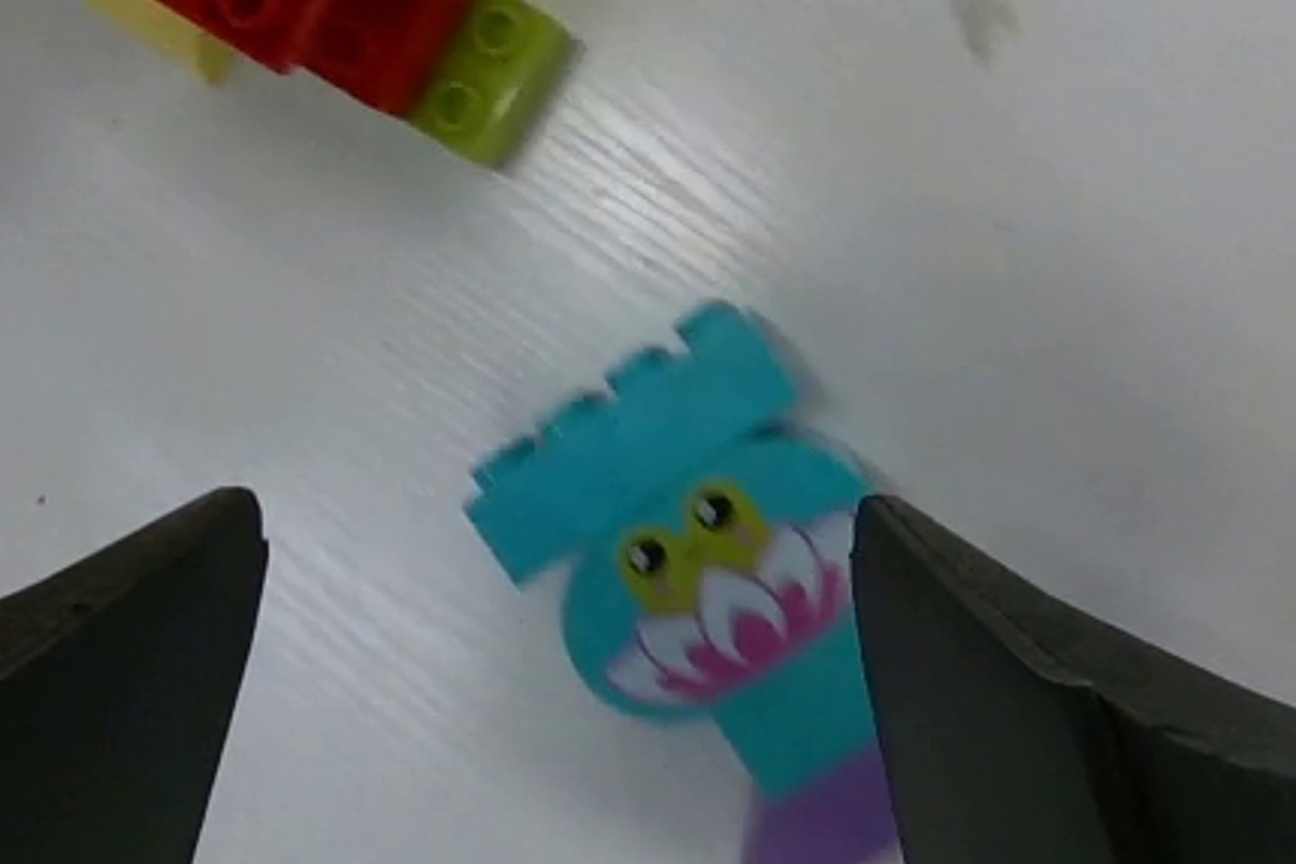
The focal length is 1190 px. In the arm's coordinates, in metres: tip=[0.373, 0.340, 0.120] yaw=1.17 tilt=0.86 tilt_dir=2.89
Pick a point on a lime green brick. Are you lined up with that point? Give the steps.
Lime green brick: pixel (506, 58)
Where the gripper would land, going straight down: (632, 464)
Error right in the picture ~ -0.025 m
Error up in the picture ~ 0.075 m
Picture right, in the arm's axes = (cos(yaw), sin(yaw)) = (cos(1.17), sin(1.17)) = (0.390, 0.921)
Picture up, in the arm's axes = (-sin(yaw), cos(yaw)) = (-0.921, 0.390)
Move = error right * picture right + error up * picture up = -0.025 * (0.390, 0.921) + 0.075 * (-0.921, 0.390) = (-0.079, 0.006) m
Target = tip + move = (0.373, 0.340) + (-0.079, 0.006) = (0.294, 0.346) m
Distance to move = sqrt((-0.079)**2 + 0.006**2) = 0.079 m
Lined up (within 0.02 m)? 0.079 >= 0.02, so no
